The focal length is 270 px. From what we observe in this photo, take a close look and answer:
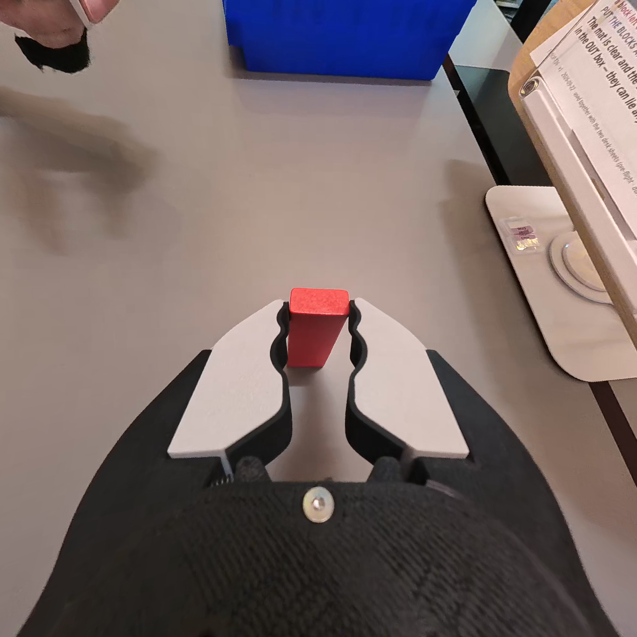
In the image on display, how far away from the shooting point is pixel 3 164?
24.7 centimetres

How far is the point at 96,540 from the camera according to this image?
48 millimetres

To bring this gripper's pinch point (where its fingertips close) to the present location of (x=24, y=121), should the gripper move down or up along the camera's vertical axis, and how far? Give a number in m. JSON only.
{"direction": "up", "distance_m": 0.191}

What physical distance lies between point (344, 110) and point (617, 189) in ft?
0.975

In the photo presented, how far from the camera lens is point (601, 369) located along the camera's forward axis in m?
0.235

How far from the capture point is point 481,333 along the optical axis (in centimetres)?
24.0

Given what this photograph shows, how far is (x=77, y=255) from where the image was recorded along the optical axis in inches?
8.74

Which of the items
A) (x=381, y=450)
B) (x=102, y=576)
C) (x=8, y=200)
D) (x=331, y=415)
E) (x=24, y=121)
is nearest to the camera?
(x=102, y=576)

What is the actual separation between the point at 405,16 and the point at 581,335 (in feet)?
1.313

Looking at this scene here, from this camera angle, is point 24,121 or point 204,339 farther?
point 24,121

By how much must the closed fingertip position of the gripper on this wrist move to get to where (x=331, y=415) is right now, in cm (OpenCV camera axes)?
(0.9, 8.0, 5.4)

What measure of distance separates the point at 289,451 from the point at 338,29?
17.89 inches

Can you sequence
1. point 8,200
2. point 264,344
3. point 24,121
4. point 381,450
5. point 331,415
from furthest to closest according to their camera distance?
point 24,121 > point 8,200 > point 331,415 > point 264,344 > point 381,450

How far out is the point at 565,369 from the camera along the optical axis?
0.231m

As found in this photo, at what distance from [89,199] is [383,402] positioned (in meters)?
0.313

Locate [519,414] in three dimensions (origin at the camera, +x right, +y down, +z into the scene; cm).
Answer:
(16.2, 7.8, 21.6)

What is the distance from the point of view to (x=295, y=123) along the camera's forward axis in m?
0.318

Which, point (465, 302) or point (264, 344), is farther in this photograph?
point (465, 302)

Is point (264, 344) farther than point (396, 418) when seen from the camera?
Yes

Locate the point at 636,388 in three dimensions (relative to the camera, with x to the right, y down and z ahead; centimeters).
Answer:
(28.2, 6.2, 23.7)

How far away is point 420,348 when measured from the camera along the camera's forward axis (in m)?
0.094

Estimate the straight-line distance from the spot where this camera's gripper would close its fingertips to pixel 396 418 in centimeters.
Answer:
8.4

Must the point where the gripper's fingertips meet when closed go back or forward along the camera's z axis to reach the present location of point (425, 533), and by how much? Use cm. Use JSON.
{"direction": "back", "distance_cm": 9.9}

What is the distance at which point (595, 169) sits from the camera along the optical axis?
171 mm

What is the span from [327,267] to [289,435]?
18.9cm

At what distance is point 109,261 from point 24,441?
13.8 centimetres

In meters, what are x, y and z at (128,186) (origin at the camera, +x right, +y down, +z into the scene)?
(-0.181, -0.125, 0.255)
